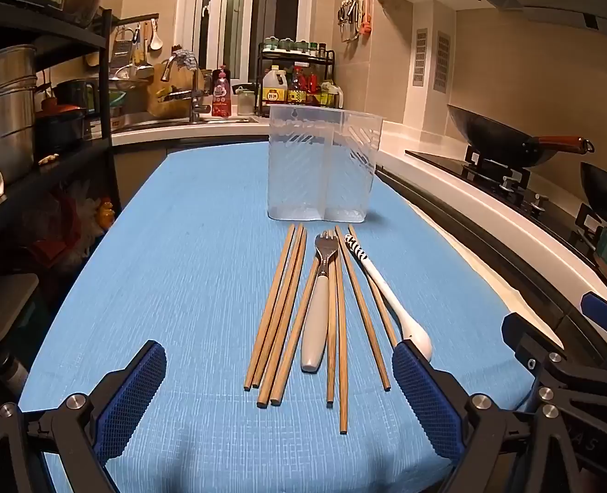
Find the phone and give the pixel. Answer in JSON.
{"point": null}
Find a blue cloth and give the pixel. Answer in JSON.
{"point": [188, 261]}
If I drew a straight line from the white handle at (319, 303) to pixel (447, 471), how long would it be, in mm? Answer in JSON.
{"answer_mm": 164}
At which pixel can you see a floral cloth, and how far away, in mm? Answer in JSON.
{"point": null, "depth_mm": null}
